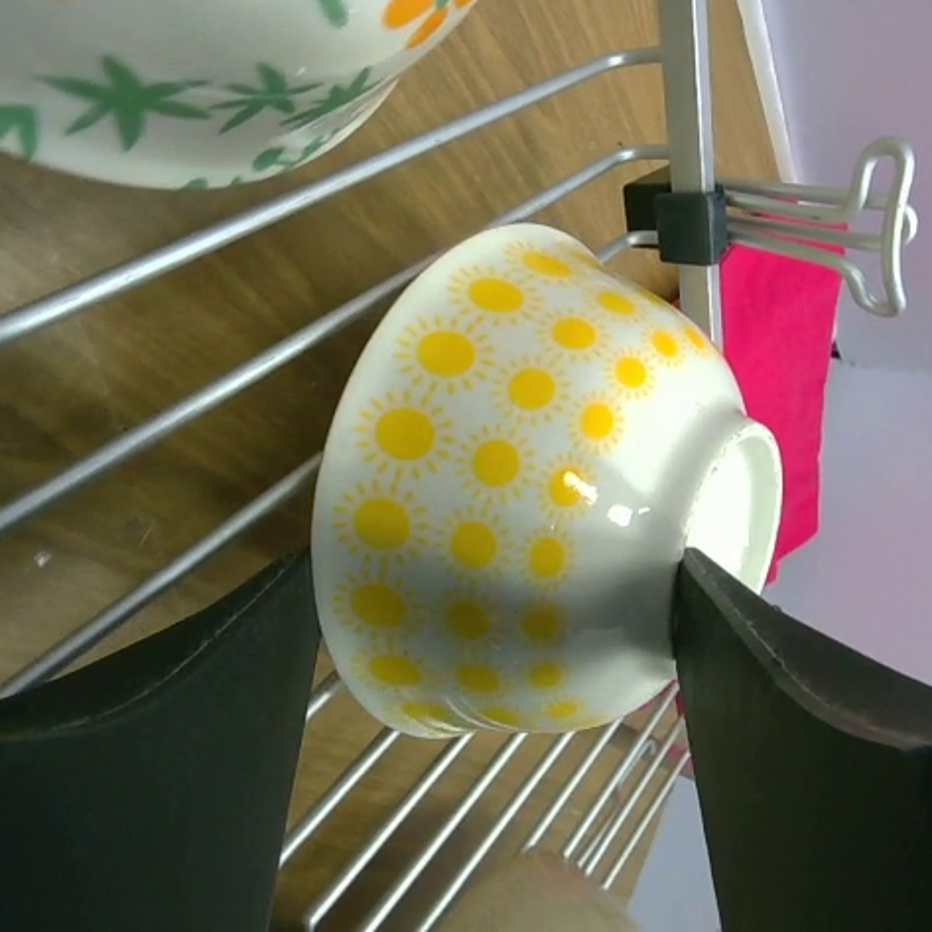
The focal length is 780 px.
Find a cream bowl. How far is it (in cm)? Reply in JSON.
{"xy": [542, 434], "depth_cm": 12.7}
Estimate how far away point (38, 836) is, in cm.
6.3
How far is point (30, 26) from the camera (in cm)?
7.6
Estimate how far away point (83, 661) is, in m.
0.162
